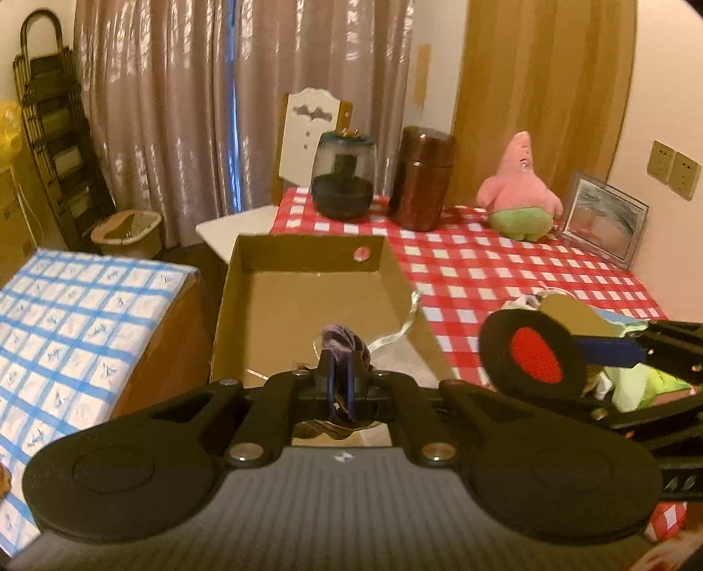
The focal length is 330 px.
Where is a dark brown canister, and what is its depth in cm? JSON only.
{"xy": [425, 159], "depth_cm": 56.0}
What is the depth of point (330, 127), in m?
1.069
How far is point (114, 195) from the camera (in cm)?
165.5
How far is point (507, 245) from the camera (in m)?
0.616
